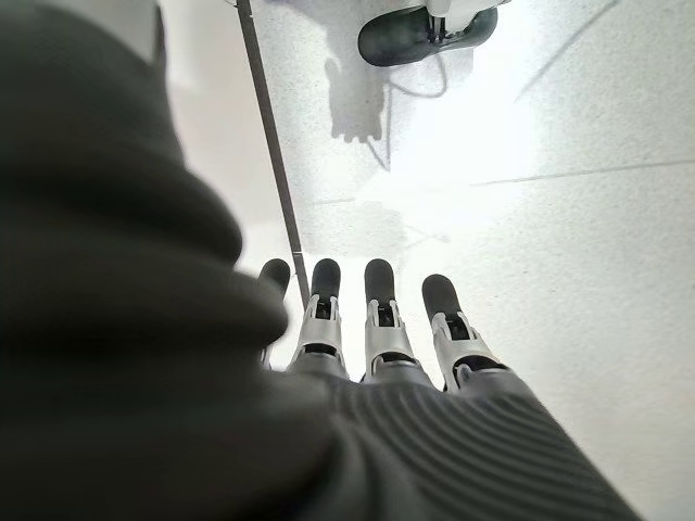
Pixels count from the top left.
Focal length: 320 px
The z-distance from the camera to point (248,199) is 426 mm.
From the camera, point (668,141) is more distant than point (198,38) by 70 mm.
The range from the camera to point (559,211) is 483 mm.
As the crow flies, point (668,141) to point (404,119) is 352 mm.
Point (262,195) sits 462 mm from the camera.
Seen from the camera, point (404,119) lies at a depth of 486 mm.
